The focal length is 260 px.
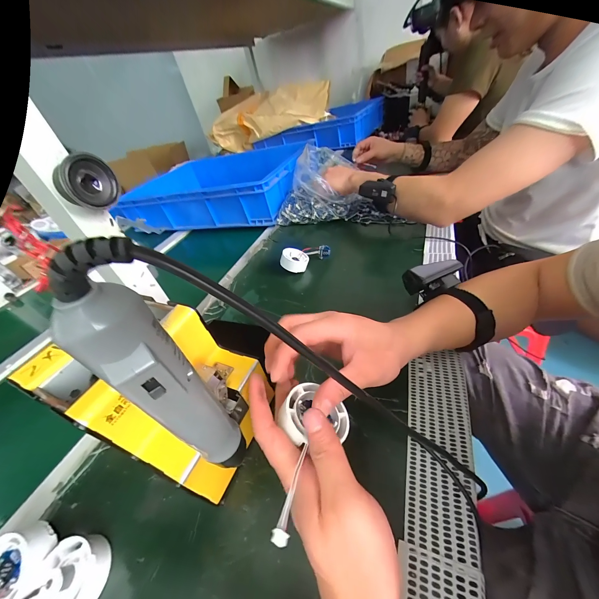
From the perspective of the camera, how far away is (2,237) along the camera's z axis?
0.832 metres

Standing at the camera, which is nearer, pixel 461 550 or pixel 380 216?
pixel 461 550

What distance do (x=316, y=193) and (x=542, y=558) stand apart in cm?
70.8

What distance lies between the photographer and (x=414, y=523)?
0.214m

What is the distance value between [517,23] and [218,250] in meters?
0.787

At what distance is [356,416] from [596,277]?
278 millimetres

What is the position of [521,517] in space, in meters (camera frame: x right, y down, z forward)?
(0.407, 0.399, 0.472)

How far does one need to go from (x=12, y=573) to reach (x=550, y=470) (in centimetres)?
58.6

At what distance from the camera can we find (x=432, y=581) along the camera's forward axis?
0.616 feet

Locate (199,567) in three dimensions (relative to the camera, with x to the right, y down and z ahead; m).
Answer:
(-0.085, 0.227, 0.219)

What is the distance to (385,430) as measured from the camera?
0.271 meters

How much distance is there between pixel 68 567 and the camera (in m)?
0.219

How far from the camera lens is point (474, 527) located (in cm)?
20.3

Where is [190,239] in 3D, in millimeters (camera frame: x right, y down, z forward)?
(-365, -201, 864)

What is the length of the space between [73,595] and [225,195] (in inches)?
27.83

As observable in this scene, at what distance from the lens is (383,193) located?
49.2 cm

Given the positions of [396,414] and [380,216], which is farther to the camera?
[380,216]

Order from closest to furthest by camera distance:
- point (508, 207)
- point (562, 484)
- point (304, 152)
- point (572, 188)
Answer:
point (562, 484) → point (572, 188) → point (508, 207) → point (304, 152)

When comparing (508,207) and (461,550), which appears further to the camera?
(508,207)

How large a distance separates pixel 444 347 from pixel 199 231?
0.772 m

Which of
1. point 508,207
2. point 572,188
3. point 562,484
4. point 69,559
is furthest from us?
point 508,207

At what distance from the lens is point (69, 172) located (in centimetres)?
25.8

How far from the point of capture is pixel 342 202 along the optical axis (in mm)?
648
